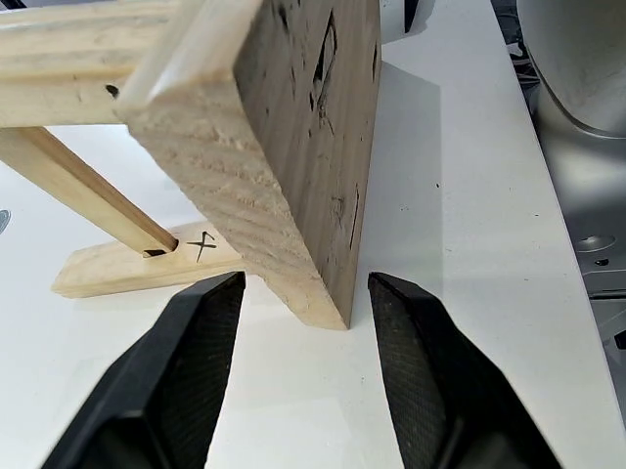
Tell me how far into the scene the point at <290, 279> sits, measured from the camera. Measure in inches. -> 4 in
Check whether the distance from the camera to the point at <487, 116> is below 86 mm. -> no
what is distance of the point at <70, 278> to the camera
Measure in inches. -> 9 in
